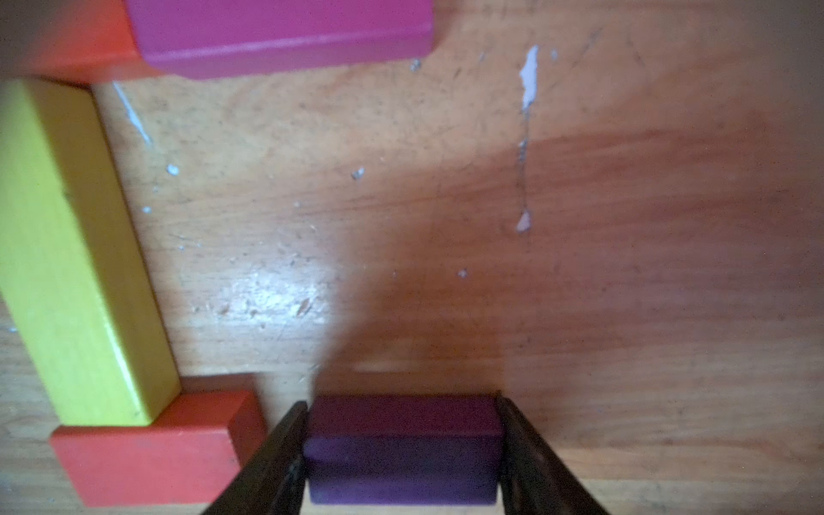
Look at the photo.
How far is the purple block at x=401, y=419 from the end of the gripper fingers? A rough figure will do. 1 centimetre
